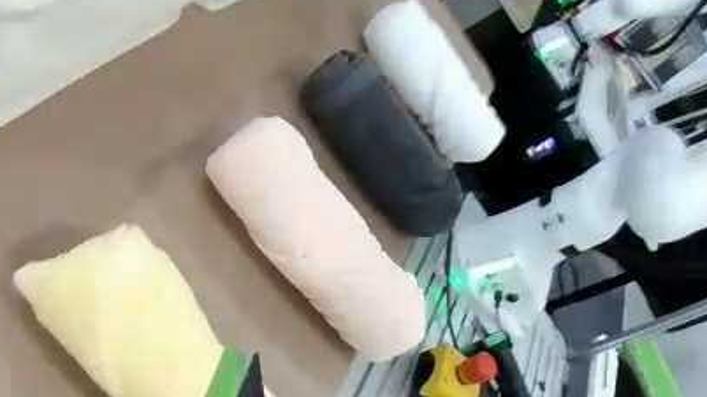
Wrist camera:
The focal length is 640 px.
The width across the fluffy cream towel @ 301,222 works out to 0.074 m.
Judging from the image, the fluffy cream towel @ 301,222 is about 0.213 m long.
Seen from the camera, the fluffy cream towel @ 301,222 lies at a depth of 0.460 m.
